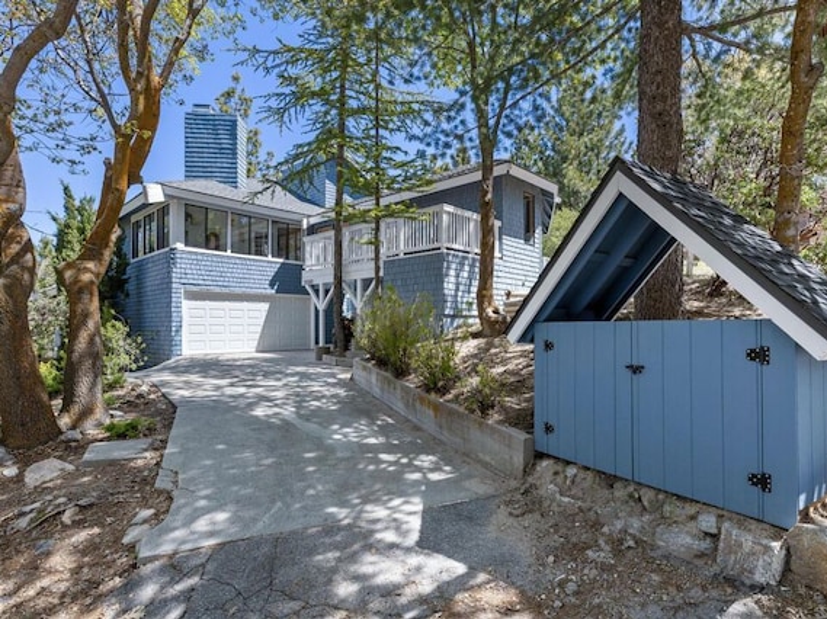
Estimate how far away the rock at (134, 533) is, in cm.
358.8
